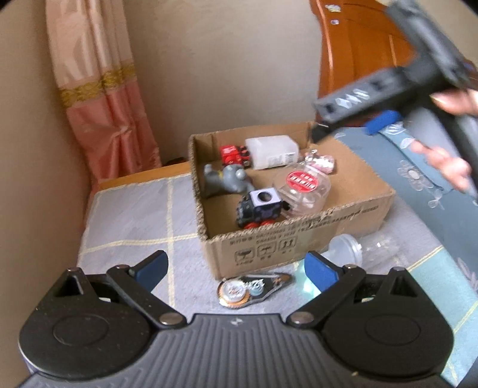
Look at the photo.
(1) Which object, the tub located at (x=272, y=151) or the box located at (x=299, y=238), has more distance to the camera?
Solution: I think the tub.
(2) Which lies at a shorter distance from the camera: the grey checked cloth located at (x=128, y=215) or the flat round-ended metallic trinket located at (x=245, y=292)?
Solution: The nearer one is the flat round-ended metallic trinket.
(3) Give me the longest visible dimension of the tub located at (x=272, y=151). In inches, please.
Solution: Looks like 3.6 inches.
